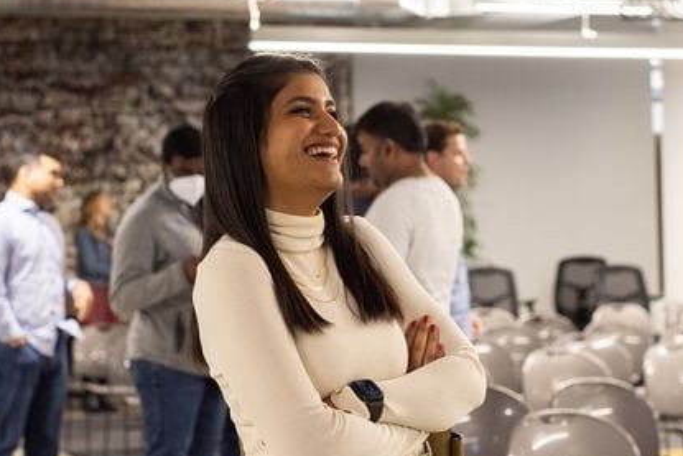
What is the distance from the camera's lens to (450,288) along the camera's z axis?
21.3 feet

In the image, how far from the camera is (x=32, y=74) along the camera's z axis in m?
16.7

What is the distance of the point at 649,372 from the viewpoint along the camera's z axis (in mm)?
8752

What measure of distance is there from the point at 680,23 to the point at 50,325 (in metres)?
10.9

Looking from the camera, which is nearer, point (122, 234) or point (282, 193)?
point (282, 193)

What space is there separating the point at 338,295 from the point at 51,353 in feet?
18.2

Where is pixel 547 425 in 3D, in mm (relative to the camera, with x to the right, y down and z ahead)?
(660, 633, 5635)

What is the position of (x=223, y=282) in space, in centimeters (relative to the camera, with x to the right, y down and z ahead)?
(-18, 8, 267)

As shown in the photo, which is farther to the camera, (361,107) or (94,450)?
(361,107)

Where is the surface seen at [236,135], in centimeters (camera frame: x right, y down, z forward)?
(-17, -15, 277)

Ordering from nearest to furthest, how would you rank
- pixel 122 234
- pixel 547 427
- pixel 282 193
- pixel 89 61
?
pixel 282 193 → pixel 547 427 → pixel 122 234 → pixel 89 61

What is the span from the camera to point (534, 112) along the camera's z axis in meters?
18.5

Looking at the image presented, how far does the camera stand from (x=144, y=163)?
17.1 metres

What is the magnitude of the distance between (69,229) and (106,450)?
4.96 metres

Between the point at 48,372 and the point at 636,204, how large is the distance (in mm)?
11569

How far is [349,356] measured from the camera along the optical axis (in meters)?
2.72

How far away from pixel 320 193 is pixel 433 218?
11.9 ft

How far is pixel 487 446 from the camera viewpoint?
6677 mm

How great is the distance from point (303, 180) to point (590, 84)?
16.3 metres

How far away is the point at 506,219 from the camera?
18297 millimetres

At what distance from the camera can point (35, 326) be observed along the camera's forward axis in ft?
26.5

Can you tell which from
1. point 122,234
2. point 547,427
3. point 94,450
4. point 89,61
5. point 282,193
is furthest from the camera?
point 89,61

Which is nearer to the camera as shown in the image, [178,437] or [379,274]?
[379,274]
